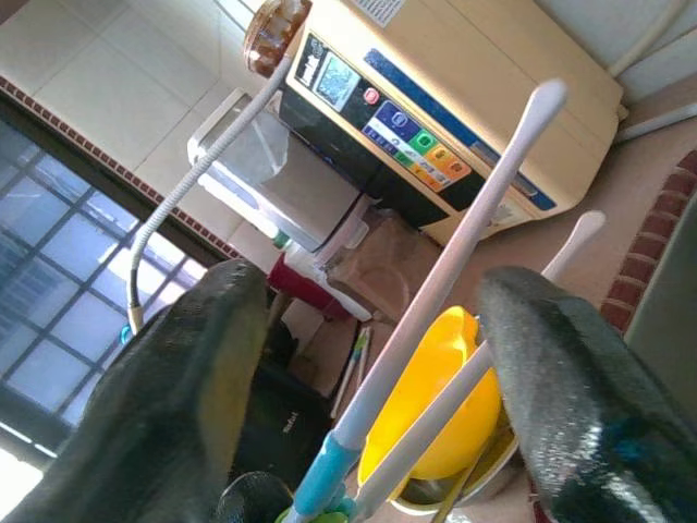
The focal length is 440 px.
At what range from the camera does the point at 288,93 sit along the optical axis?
471 millimetres

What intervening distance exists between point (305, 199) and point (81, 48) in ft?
3.089

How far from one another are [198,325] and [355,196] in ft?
1.623

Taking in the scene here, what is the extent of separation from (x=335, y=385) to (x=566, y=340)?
1.885 ft

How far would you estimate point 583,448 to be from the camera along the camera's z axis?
0.060 m

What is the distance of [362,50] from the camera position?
0.341 m

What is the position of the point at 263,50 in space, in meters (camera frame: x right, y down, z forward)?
(-0.100, -0.246, 0.522)

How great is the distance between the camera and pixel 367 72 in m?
0.358

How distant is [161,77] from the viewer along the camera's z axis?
110.3 cm

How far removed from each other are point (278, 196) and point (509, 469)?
394mm

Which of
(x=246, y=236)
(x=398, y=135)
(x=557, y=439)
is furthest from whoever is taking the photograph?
(x=246, y=236)

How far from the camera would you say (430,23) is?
1.095ft

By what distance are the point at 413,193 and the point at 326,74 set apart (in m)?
0.156

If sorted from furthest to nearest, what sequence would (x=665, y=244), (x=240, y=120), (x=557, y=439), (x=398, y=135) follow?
(x=240, y=120) > (x=398, y=135) > (x=665, y=244) > (x=557, y=439)

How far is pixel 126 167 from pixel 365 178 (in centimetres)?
81.4

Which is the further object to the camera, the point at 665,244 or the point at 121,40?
the point at 121,40

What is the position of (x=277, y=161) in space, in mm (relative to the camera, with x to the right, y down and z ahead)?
(-87, -117, 548)

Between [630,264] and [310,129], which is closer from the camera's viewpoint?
[630,264]

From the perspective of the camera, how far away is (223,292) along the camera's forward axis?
7.9cm

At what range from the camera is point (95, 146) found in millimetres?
1089

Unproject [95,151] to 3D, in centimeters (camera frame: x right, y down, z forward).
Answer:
(-64.5, -26.3, 111.0)

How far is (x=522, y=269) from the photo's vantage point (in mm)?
94

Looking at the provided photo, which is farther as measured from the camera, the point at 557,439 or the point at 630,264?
the point at 630,264
